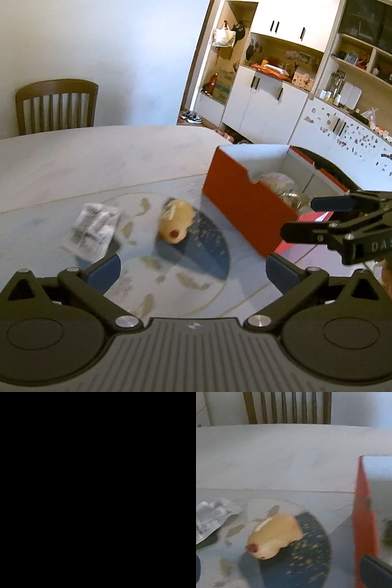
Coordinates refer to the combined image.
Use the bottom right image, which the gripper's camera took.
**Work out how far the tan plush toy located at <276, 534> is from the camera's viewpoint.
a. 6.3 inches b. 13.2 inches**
b

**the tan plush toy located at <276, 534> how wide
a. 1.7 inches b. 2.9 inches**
a

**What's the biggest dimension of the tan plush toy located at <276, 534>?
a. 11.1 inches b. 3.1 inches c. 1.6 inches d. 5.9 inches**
b

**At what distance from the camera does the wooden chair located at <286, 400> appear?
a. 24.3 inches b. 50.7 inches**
b

